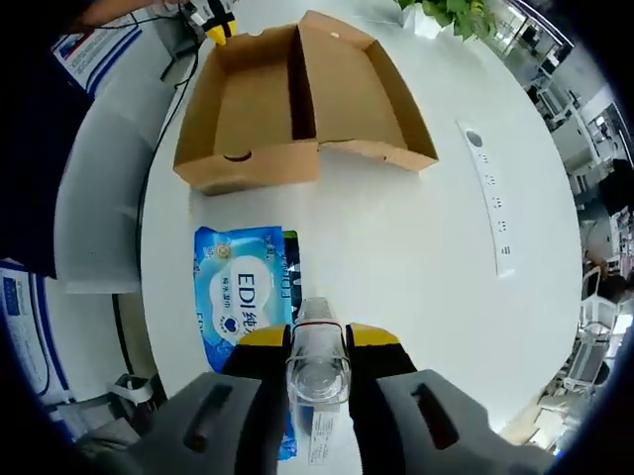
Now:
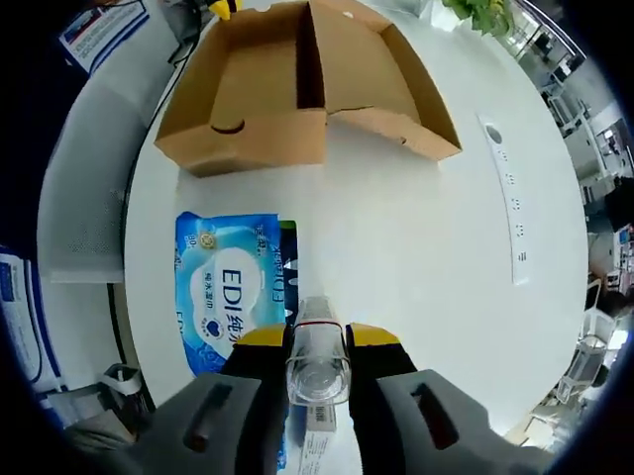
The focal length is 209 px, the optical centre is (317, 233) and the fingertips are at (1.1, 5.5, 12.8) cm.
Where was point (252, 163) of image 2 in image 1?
[256, 183]
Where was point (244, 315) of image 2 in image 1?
[257, 311]
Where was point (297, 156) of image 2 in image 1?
[295, 177]
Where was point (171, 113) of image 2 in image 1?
[183, 143]
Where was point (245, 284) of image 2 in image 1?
[257, 285]
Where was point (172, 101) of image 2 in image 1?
[182, 131]
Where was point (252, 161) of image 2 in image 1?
[257, 182]
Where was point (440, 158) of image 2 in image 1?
[421, 168]
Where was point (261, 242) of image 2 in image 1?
[269, 250]
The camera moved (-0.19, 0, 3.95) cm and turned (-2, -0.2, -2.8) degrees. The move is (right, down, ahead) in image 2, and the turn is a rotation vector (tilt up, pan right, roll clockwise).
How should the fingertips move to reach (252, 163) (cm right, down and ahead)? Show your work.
In image 1: (256, 183)
Lens distortion: small
Without the rotation = (256, 183) rotated by (2, 0.2, 2.8) degrees = (259, 172)
Disparity in y = 172 - 163 = 9 px, too small to triangulate
Depth ≈ 20.4 cm
Right of the camera ≈ -6.9 cm
Down from the camera ≈ -7.4 cm
Offset = (right, down, depth) - fingertips = (-6.9, -7.4, 20.4) - (1.1, 5.5, 12.8) = (-8.0, -12.9, 7.6) cm
Between the fingers? no
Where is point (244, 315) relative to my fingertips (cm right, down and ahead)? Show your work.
In image 1: (257, 311)
Lens distortion: too large to triangulate
Depth ≈ 16.2 cm
Right of the camera ≈ -6.3 cm
Down from the camera ≈ 7.0 cm
Offset = (right, down, depth) - fingertips = (-6.3, 7.0, 16.2) - (1.1, 5.5, 12.8) = (-7.4, 1.5, 3.4) cm
Between the fingers? no
